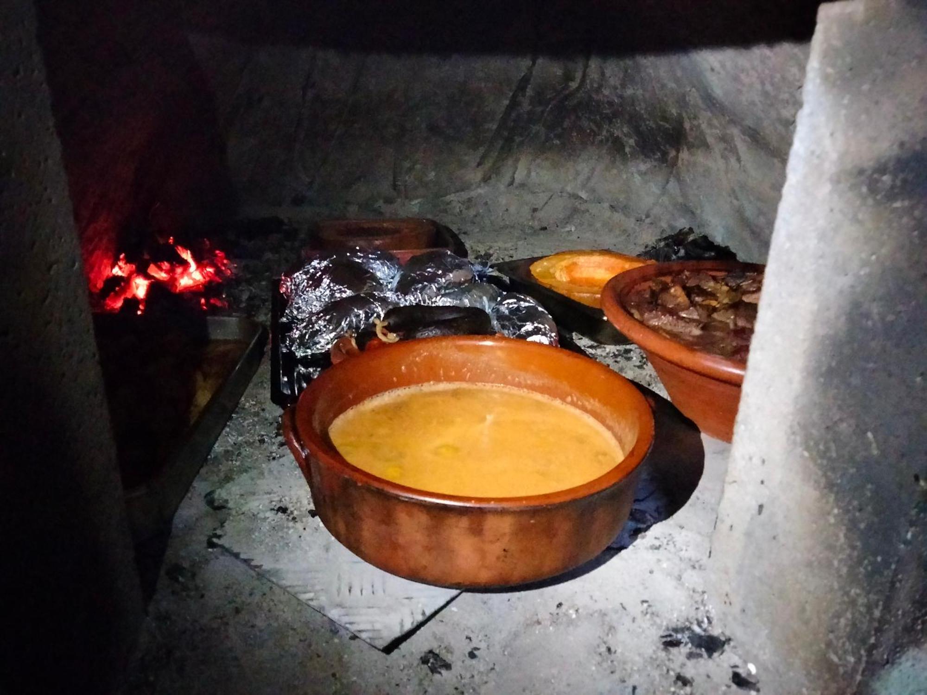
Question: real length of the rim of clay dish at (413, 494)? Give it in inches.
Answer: 11.9 in

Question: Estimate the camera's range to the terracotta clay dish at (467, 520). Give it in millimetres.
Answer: 746 mm

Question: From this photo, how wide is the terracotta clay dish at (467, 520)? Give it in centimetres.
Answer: 28.0 cm

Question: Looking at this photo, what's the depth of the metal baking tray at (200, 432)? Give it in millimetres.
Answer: 999 mm

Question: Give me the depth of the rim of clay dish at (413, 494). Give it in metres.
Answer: 0.745 m

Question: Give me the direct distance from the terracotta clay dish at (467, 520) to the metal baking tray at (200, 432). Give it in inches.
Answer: 14.9 in

